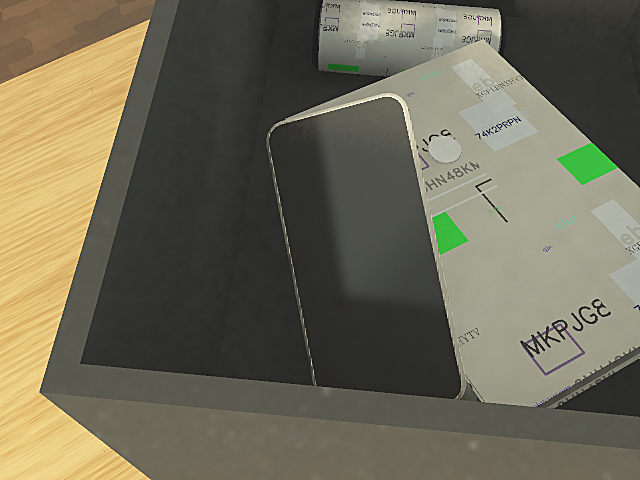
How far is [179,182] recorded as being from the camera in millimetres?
257

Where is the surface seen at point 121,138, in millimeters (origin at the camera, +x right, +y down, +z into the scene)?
(-61, -31, 203)

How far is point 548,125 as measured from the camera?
0.386 metres

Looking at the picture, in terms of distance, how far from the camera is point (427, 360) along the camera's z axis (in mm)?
299

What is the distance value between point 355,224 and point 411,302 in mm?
45

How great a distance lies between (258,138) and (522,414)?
343mm

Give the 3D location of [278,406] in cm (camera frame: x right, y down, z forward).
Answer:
(-1.0, 4.2, 16.5)

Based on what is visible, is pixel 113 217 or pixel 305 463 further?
pixel 305 463

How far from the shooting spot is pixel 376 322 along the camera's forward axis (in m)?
0.305

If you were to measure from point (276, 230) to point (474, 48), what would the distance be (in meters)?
0.175

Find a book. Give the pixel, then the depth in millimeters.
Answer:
(523,231), 344 millimeters

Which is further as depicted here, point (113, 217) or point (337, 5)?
point (337, 5)

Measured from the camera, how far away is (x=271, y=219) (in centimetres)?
44.2

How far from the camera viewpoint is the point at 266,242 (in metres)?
0.433

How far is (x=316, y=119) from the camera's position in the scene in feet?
1.033

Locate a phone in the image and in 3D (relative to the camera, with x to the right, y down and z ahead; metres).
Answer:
[365,251], at (0.021, 0.005, 0.307)

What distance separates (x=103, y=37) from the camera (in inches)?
56.89

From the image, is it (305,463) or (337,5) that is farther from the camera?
(337,5)

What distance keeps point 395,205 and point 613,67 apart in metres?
0.311
